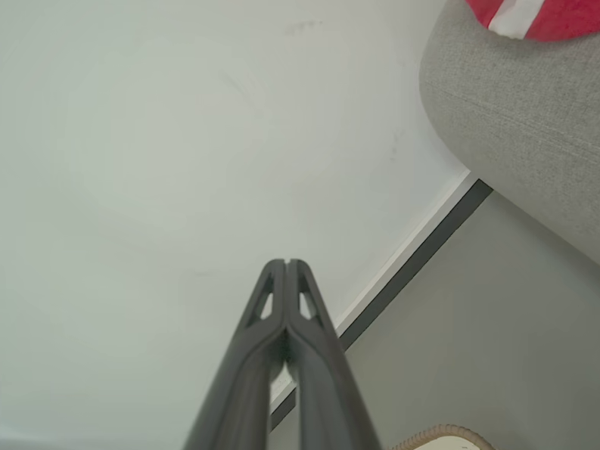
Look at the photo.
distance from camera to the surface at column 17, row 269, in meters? 0.606 meters.
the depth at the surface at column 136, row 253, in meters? 0.624 meters.
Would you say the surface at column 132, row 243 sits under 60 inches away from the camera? Yep.
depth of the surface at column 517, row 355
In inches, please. 19.9 inches.
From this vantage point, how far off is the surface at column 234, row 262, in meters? 0.658 meters.
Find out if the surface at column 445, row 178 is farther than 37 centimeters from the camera Yep.
